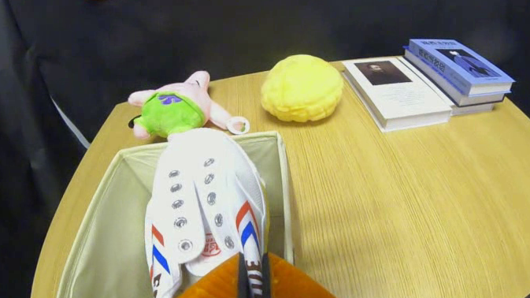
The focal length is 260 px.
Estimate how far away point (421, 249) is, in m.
0.26
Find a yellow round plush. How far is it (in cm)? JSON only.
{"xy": [302, 85], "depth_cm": 44.4}
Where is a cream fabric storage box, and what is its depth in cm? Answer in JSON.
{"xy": [102, 294], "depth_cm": 17.9}
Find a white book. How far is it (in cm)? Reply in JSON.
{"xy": [407, 103], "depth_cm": 43.8}
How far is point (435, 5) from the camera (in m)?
0.57
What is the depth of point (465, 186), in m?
0.31
